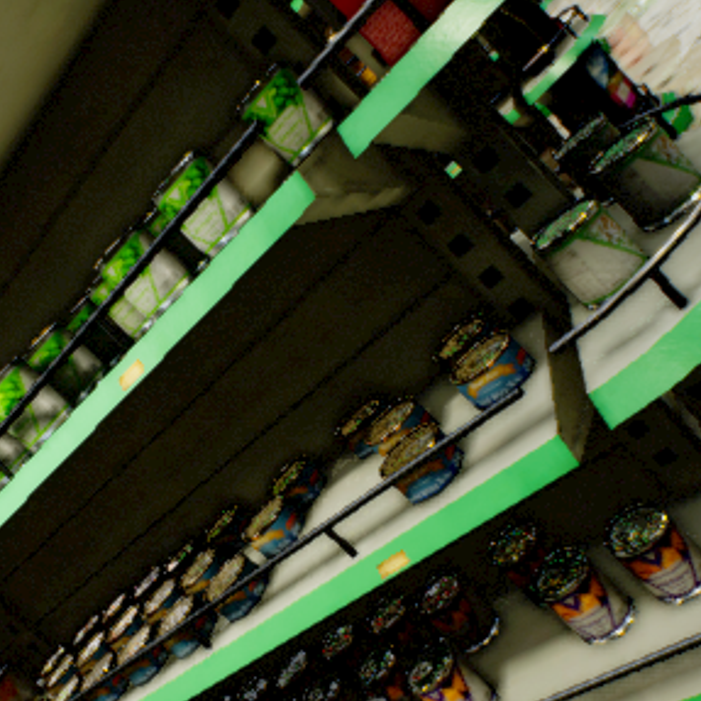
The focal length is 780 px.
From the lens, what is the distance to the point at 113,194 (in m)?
1.90

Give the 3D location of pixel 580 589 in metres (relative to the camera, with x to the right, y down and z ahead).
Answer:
(0.48, 0.53, 1.75)

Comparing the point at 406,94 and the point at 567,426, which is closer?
the point at 406,94

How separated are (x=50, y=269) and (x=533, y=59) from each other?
124 inches

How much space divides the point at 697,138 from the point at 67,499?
75.6 inches

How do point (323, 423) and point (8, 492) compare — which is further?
point (323, 423)

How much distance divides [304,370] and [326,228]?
1.22ft

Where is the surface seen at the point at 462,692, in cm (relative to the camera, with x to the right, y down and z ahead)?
(25, 80, 182)

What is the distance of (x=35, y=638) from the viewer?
102 inches

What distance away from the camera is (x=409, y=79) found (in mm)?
1250

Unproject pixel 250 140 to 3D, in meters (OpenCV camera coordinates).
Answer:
(-0.16, -0.32, 1.24)

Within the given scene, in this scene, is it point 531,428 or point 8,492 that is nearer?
point 531,428

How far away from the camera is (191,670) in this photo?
1.71m

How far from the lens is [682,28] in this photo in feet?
21.0

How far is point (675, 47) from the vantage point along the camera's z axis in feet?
20.1

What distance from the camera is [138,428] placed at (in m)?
2.18

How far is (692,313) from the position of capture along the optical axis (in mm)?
1367

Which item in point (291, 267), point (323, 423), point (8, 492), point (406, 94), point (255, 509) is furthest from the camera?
point (255, 509)

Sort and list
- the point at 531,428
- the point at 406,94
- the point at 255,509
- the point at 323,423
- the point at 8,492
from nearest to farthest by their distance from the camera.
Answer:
1. the point at 406,94
2. the point at 531,428
3. the point at 8,492
4. the point at 323,423
5. the point at 255,509

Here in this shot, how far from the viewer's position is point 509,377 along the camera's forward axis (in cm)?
159

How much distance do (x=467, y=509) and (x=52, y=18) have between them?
3.96 feet

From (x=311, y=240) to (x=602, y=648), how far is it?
113 cm

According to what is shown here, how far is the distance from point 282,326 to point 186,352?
0.91ft
